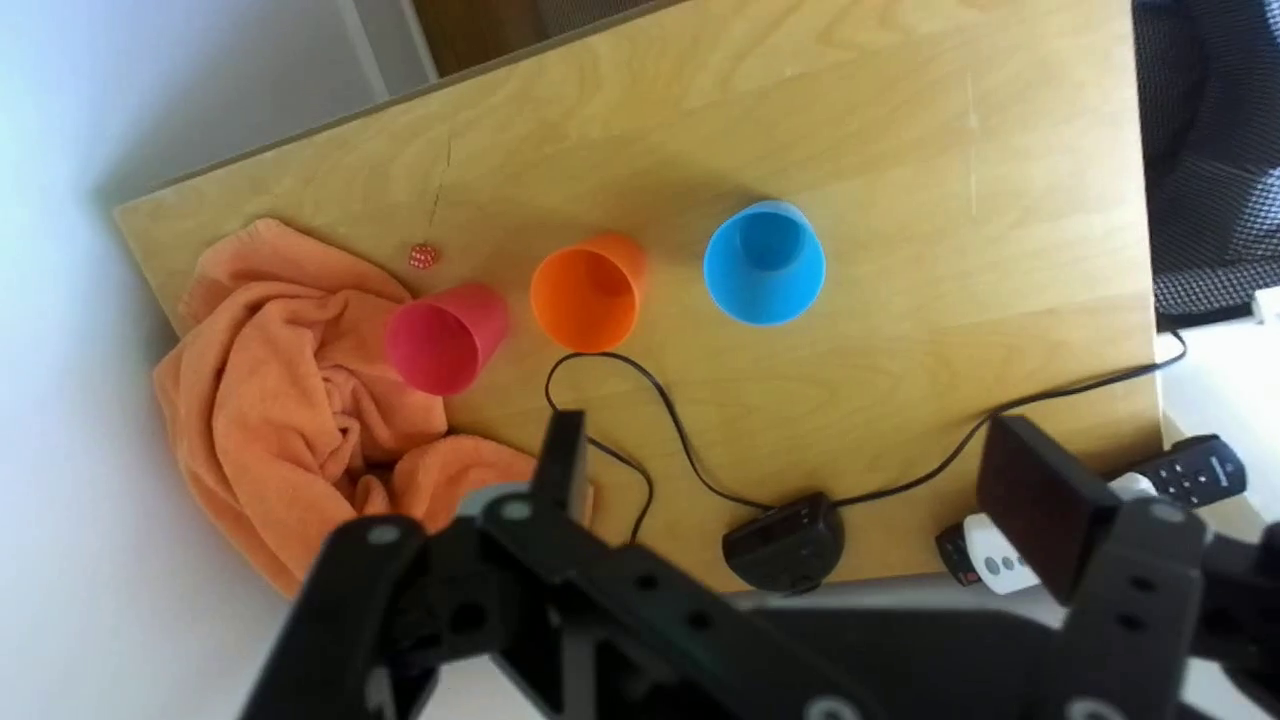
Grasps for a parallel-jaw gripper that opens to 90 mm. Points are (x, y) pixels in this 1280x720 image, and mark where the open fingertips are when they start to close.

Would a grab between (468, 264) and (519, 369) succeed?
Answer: No

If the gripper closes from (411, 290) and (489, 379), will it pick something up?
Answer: Yes

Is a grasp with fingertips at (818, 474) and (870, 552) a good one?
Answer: No

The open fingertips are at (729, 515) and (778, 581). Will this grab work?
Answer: Yes

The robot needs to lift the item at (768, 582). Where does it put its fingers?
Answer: [[792, 487], [846, 561]]

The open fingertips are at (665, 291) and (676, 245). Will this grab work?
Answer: No

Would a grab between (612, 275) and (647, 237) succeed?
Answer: Yes

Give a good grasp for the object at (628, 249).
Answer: [[611, 268], [640, 240]]

